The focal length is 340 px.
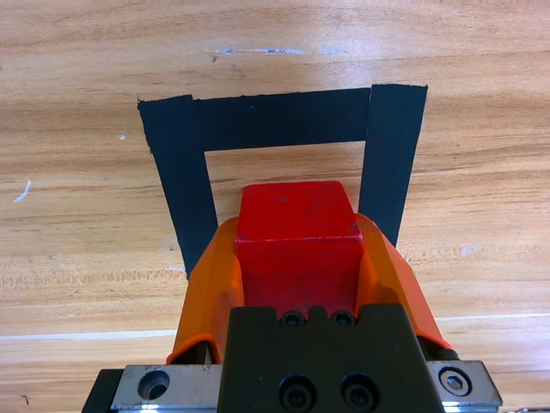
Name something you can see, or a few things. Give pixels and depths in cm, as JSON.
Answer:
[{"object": "red cube", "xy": [296, 232], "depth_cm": 11.0}, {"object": "black tape rectangle", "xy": [283, 120], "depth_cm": 12.4}]

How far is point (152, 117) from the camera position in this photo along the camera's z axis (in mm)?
123

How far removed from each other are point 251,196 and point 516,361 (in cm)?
21.5

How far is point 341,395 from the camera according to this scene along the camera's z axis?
62mm

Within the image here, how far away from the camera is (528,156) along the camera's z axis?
0.133 m

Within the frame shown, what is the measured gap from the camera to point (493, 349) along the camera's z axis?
21.0 cm

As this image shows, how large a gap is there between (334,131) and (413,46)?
0.038 m

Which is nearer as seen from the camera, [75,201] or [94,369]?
[75,201]

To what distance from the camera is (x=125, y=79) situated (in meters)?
0.115

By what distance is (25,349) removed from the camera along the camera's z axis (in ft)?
0.669

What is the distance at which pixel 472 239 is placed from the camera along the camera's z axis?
158 millimetres

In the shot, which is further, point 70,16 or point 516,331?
point 516,331

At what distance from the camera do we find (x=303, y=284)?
0.380ft

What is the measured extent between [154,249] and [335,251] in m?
0.091

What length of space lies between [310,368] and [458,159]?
108 mm

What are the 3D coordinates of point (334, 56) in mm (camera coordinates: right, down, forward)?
(20, -51, 112)

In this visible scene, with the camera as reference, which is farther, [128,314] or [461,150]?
[128,314]

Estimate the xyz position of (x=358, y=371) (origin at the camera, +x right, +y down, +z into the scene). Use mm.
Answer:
(16, 31, 65)
